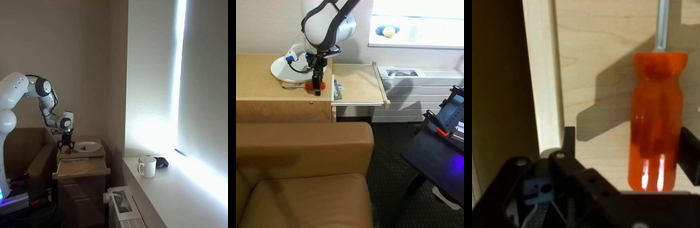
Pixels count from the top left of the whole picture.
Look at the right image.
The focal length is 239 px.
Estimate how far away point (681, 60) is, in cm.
13.3
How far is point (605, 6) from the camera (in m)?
0.14
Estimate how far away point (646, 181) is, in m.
0.15
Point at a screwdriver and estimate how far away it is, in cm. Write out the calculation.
Position in the image: (657, 101)
Endpoints: (633, 91), (681, 93)
Size in the image = sqrt((681 - 633)^2 + (93 - 91)^2) = 48 px
Physical size: about 2.7 cm
Distance from the camera = focal length * physical size / size in the image = 239 * 2.7 / 48 = 13.4 cm
